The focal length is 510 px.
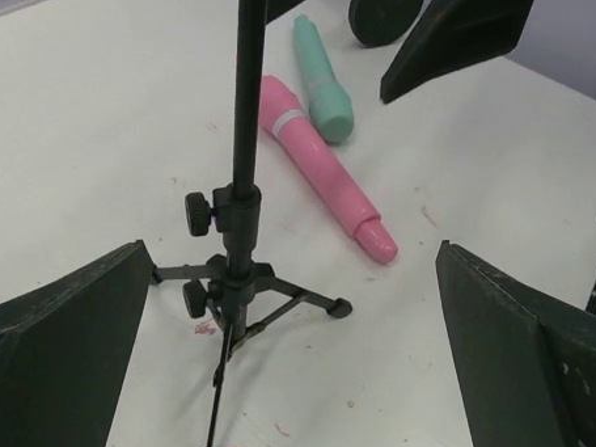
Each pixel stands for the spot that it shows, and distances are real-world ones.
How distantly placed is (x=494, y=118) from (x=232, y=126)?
31.1cm

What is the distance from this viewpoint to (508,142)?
572 mm

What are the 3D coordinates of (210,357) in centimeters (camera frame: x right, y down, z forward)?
(-6.2, 9.4, 37.2)

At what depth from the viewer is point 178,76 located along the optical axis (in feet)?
1.886

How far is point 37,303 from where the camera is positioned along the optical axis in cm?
10.1

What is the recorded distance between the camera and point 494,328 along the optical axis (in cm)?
10.6

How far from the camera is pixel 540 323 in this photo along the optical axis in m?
0.088

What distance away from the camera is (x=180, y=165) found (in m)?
0.488

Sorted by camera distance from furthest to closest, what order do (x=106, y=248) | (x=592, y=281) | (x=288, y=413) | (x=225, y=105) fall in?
(x=225, y=105) > (x=592, y=281) > (x=106, y=248) > (x=288, y=413)

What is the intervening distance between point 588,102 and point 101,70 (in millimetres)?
604

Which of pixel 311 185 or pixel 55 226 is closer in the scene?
pixel 55 226

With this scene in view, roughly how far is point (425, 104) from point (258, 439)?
0.421 meters

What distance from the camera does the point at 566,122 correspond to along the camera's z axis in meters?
0.611

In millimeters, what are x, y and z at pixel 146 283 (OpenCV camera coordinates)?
(-45, 18, 153)

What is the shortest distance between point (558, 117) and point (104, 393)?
0.641 m

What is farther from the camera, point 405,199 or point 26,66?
point 26,66

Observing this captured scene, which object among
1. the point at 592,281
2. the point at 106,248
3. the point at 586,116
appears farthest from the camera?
the point at 586,116

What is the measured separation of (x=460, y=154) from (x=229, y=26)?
1.110 feet

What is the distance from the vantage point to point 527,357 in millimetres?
90

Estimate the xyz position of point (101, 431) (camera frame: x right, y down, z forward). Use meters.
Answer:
(-0.045, 0.048, 0.122)

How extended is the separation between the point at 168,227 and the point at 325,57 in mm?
280

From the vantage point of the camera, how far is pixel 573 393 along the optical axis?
74mm
